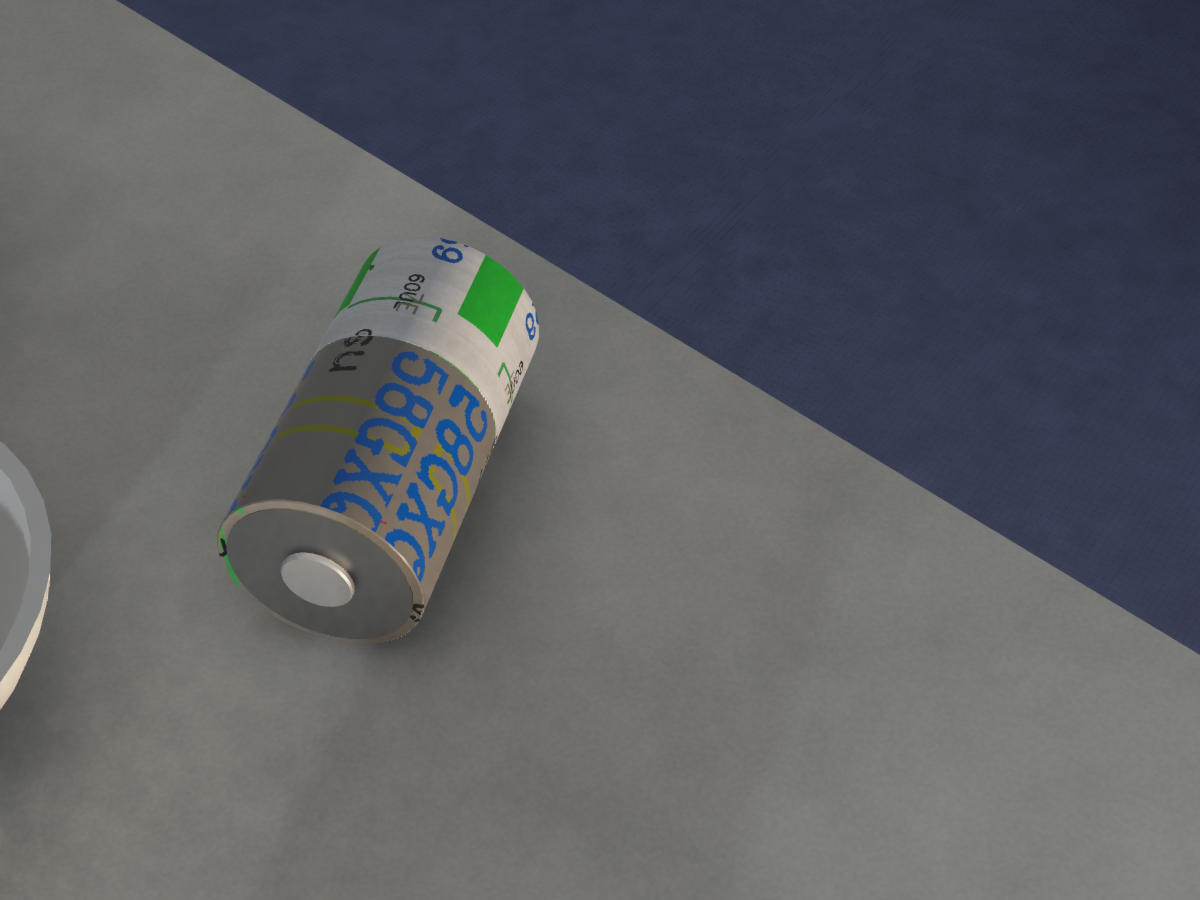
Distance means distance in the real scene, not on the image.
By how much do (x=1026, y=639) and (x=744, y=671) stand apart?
0.044 metres

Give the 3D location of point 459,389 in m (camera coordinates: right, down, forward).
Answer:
(-0.022, -0.009, 0.271)

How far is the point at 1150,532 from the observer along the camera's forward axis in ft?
6.480

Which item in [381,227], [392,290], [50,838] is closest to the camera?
[50,838]

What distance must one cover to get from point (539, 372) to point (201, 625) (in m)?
0.077

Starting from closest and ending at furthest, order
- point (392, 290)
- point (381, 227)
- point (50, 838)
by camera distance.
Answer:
1. point (50, 838)
2. point (392, 290)
3. point (381, 227)

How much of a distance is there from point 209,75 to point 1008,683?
0.222 metres

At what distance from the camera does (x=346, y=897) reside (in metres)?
0.242

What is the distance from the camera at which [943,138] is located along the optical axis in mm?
2490

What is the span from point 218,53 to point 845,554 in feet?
8.472

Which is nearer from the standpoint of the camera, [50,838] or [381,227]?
[50,838]

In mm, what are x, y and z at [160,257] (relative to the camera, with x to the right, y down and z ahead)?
(-86, -38, 338)

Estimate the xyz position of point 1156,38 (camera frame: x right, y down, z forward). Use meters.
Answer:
(0.848, -0.627, 2.641)

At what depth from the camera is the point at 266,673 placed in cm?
26.9

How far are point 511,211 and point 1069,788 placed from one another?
2.202 metres

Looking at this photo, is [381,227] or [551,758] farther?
[381,227]

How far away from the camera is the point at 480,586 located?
0.916 feet

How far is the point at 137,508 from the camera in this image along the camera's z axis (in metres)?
0.293

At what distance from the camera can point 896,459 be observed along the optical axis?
206.6 cm

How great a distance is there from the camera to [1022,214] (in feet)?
7.768

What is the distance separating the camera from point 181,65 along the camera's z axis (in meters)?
0.383

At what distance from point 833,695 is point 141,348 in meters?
0.145
